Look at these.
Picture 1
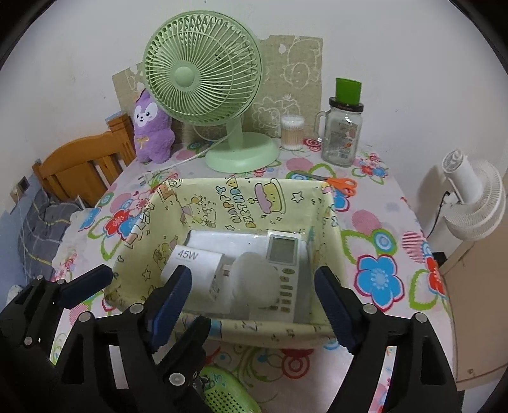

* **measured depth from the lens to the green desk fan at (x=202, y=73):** 21.4 cm
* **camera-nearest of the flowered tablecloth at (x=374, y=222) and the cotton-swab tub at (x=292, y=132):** the flowered tablecloth
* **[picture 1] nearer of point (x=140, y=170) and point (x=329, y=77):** point (x=329, y=77)
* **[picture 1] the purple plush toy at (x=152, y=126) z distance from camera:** 40.6 cm
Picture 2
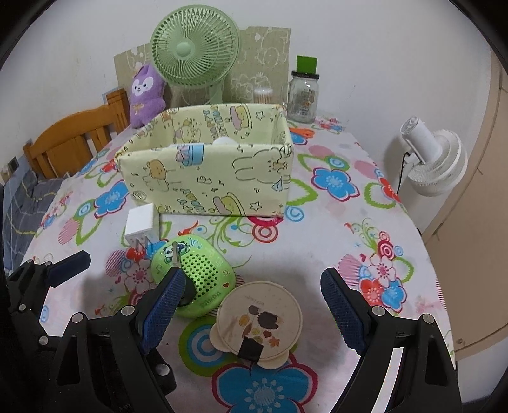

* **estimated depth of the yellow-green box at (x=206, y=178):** 19.1 cm
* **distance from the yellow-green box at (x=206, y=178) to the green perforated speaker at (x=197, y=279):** 10.1 cm
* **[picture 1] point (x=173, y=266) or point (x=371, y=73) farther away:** point (x=371, y=73)
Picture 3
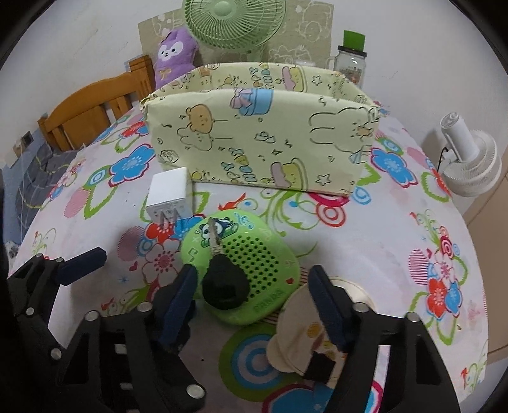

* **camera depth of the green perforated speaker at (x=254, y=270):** 13.3 cm
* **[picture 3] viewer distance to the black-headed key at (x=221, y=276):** 12.5 cm
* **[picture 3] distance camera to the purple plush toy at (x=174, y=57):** 36.3 cm
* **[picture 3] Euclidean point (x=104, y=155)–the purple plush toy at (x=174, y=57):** 34.0 cm
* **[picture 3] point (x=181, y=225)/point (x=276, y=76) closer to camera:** point (x=181, y=225)
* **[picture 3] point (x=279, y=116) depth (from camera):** 12.2 cm
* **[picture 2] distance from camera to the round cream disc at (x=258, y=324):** 14.7 cm
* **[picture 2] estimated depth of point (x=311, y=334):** 14.5 cm
